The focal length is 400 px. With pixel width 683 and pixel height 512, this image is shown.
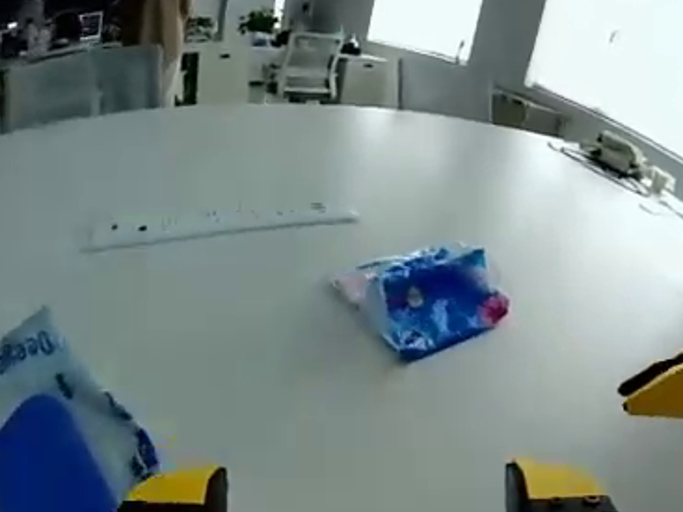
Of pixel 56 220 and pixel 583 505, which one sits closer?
pixel 583 505

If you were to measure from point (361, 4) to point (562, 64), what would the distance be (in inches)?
112.25

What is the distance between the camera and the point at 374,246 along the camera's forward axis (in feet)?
1.311

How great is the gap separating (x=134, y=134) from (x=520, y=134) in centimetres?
115.6

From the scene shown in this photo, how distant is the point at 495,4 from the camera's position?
2.429 m

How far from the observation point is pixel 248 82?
2824 millimetres

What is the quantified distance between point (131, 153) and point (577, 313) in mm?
645

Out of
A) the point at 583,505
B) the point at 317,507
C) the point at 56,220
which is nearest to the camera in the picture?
the point at 583,505

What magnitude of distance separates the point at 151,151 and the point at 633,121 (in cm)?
241.6

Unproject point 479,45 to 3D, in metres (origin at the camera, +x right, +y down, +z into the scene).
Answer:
(1.050, -1.699, 2.669)

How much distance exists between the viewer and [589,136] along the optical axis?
2.003m

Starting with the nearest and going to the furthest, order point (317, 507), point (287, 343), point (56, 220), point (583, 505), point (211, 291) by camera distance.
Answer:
point (583, 505) → point (317, 507) → point (287, 343) → point (211, 291) → point (56, 220)

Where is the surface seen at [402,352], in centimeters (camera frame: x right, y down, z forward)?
(4.3, 6.8, 26.9)

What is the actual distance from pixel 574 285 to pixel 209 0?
6149 mm

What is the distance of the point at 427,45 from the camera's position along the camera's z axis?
3275 millimetres

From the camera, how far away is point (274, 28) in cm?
310.3

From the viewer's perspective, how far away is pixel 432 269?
327mm

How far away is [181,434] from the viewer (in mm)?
194

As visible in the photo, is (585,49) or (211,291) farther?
(585,49)

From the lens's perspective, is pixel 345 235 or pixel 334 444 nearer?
pixel 334 444

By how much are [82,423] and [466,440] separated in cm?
23.5

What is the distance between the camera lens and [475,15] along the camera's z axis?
2.695 m

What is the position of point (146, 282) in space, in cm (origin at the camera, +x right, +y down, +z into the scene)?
(-16.4, 1.8, 30.0)
